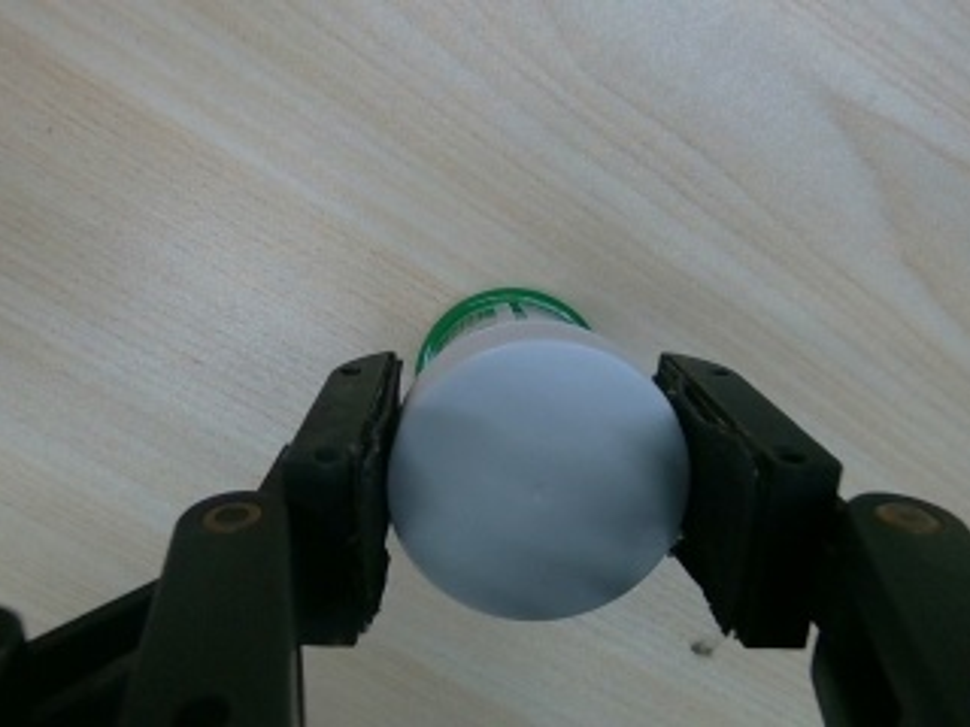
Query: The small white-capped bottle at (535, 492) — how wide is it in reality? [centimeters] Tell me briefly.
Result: Looks like 3.7 cm.
